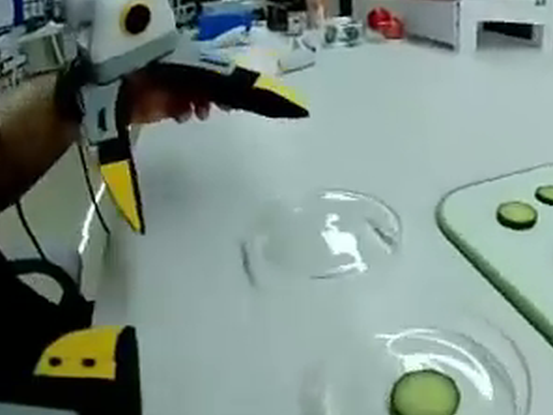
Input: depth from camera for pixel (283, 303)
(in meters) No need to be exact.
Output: 0.24
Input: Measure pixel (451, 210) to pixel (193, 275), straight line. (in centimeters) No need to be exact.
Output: 20
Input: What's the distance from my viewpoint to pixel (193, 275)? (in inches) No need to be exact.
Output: 11
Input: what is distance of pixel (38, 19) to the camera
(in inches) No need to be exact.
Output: 222
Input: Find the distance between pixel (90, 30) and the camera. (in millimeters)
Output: 244
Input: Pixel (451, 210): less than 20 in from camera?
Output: yes
